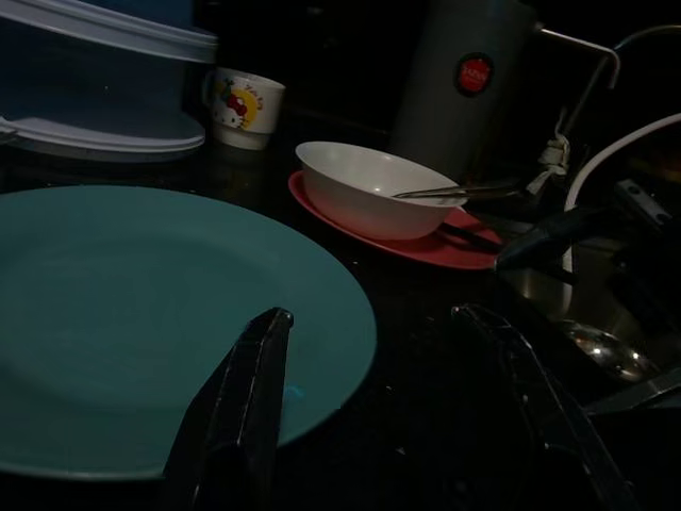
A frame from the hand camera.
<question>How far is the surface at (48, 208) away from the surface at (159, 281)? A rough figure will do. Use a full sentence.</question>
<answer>The surface at (159, 281) lies at a distance from the surface at (48, 208) of about 8 centimetres.</answer>
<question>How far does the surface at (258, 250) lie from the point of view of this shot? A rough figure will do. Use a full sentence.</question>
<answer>The surface at (258, 250) is at a depth of 28 centimetres.</answer>
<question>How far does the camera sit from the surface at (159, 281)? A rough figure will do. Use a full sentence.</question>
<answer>Looking through the camera, the surface at (159, 281) is about 23 centimetres away.</answer>
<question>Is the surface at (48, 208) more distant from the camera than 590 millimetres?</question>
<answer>No</answer>
